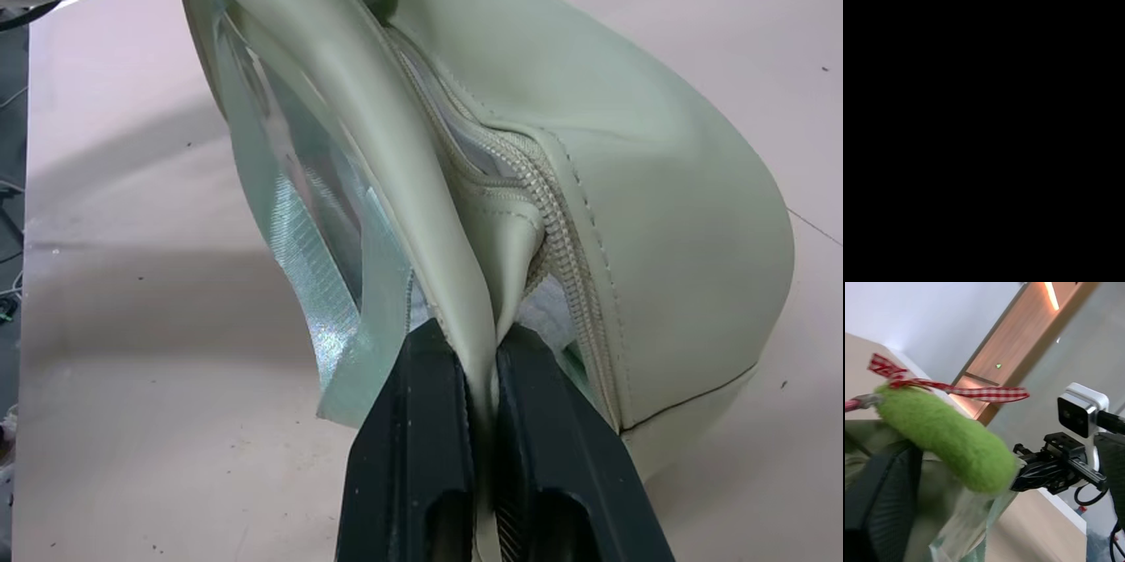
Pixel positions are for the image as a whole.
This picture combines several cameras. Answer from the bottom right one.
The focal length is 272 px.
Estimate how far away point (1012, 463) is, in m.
0.09
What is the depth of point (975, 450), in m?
0.08
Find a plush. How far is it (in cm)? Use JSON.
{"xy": [949, 437], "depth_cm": 8.2}
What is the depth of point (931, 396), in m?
0.10
